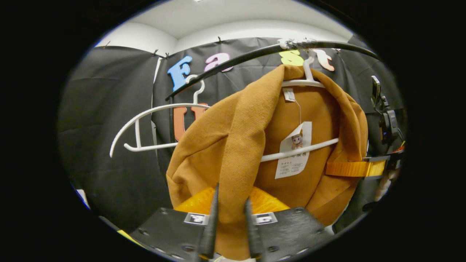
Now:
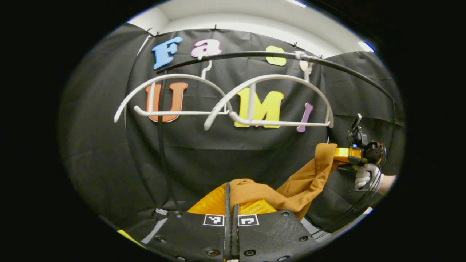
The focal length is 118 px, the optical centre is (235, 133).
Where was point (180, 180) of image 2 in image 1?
hidden
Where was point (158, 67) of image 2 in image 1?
[175, 90]
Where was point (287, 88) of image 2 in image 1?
hidden
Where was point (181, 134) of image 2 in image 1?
hidden
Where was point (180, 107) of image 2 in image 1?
hidden
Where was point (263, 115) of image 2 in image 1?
hidden
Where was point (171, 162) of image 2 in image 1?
hidden
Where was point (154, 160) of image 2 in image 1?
hidden
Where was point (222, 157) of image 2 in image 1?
hidden
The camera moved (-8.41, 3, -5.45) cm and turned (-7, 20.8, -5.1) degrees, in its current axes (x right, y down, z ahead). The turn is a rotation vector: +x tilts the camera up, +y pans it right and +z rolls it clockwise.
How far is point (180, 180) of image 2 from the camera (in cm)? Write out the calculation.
Match in image 1: hidden, so can't triangulate
Depth by eye ≈ 72.0 cm
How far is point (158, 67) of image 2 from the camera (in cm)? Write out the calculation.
Match in image 1: (175, 90)
Lens distortion: too large to triangulate
Depth by eye ≈ 51.7 cm
